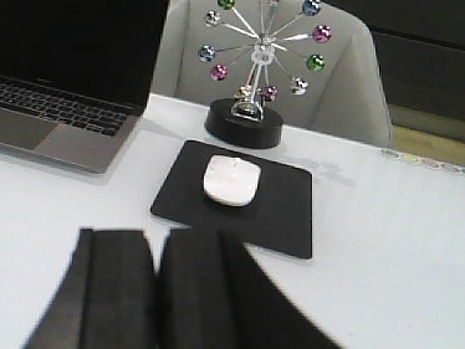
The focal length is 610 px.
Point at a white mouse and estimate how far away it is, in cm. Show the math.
Location: (229, 178)
Edges: (204, 174), (257, 187)
Apparent size = √((257 − 204)² + (187 − 174)²) = 55 px
True size ≈ 5.8 cm
Depth = focal length × true size ÷ apparent size = 610 × 5.8 ÷ 55 = 64.3 cm
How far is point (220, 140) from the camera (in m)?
0.815
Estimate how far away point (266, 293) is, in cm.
9.3
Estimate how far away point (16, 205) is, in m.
0.583
